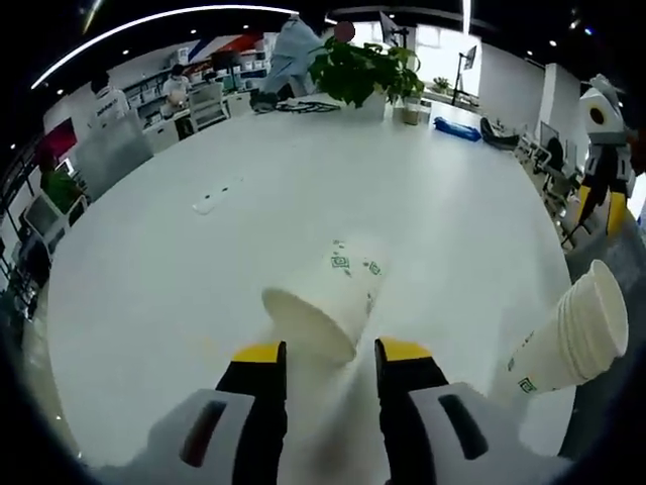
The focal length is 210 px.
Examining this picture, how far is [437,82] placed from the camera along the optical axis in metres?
2.724

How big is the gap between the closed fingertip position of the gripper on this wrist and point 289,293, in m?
0.030

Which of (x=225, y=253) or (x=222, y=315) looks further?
(x=225, y=253)

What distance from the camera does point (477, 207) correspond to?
0.921 feet

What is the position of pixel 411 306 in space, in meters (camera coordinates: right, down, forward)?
(0.075, 0.058, 0.176)

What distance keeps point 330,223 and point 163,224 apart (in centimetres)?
27.1

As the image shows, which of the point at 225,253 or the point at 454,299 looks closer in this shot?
the point at 454,299

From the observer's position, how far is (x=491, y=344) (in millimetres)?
139

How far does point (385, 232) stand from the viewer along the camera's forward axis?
0.243 meters

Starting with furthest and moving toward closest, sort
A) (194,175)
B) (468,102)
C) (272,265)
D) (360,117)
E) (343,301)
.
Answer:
(468,102)
(360,117)
(194,175)
(272,265)
(343,301)

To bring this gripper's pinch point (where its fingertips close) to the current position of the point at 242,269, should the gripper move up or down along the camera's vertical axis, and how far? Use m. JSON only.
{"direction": "up", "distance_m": 0.022}

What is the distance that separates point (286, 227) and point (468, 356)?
0.239m

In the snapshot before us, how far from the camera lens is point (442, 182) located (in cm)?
32.9

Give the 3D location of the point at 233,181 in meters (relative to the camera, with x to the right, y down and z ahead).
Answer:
(-0.168, -0.109, 0.344)

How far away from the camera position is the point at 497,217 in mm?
263

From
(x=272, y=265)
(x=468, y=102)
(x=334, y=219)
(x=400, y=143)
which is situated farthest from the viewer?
(x=468, y=102)

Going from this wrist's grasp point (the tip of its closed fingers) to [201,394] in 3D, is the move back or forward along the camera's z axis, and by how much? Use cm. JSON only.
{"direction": "back", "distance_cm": 7.5}

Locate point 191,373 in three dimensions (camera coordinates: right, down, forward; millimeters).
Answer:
(-118, 113, 130)

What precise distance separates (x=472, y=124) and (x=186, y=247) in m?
1.271

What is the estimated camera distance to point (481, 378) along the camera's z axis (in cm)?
11.8

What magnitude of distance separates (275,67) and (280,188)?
1.318 m

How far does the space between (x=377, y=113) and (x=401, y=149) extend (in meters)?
0.308

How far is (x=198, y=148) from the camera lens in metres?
0.531

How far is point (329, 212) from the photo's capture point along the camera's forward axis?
0.270 meters

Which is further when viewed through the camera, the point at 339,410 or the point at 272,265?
the point at 272,265

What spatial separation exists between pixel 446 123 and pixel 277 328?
774 mm

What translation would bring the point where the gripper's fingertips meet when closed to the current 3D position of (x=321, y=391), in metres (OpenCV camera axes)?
(-0.002, 0.059, 0.005)
